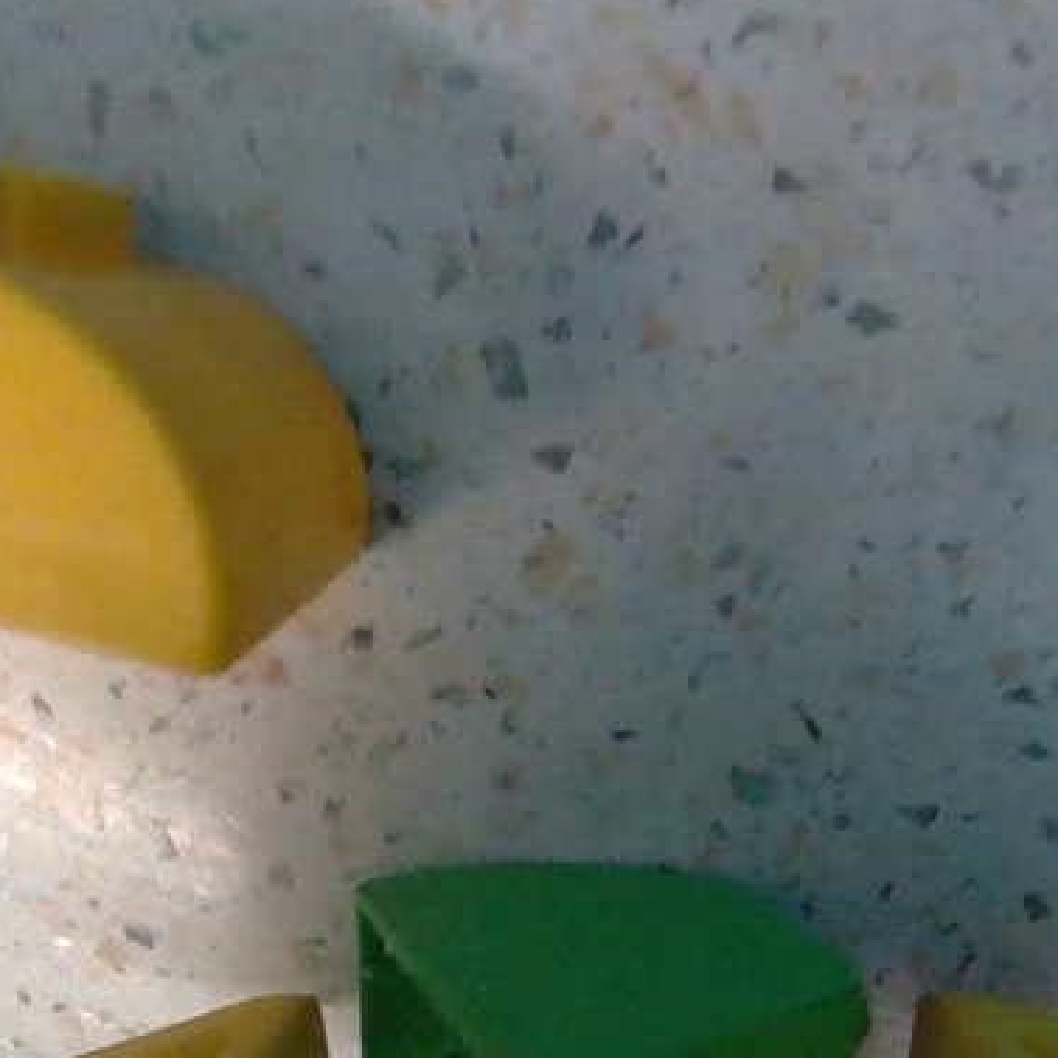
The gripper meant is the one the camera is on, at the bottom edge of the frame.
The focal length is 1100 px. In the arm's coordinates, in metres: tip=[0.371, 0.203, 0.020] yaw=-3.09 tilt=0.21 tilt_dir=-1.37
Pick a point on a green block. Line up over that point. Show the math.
Green block: at (607, 1050)
Going straight down, the gripper lands at: (618, 1050)
Error right in the image: about 0.000 m
Error up in the image: about 0.013 m
Image right, in the arm's axes = (cos(yaw), sin(yaw)) = (cos(-3.09), sin(-3.09)) = (-0.999, -0.052)
Image up, in the arm's axes = (-sin(yaw), cos(yaw)) = (0.052, -0.999)
Move = error right * image right + error up * image up = 0.000 * (-0.999, -0.052) + 0.013 * (0.052, -0.999) = (0.001, -0.013) m
Target = tip + move = (0.371, 0.203) + (0.001, -0.013) = (0.372, 0.190) m
Distance to move = sqrt(0.001^2 + (-0.013)^2) = 0.013 m
Lined up already (within 0.02 m)? 0.013 < 0.02, so yes
